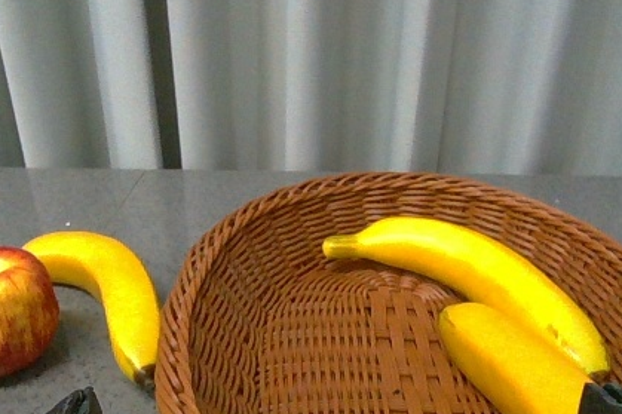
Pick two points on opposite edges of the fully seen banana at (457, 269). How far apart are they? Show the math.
Physical size ~ 16.2 cm
Edges: (365, 228), (598, 332)
Size in the image = sqrt((598 - 365)**2 + (332 - 228)**2) = 255 px
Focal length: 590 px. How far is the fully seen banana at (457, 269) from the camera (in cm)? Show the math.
Depth = focal length * physical size / size in the image = 590 * 16.2 / 255 = 37.5 cm
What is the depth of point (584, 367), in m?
0.289
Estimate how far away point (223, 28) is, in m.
0.604
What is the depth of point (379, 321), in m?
0.376
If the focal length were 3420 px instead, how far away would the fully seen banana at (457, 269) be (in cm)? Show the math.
Depth = focal length * physical size / size in the image = 3420 * 16.2 / 255 = 217.3 cm
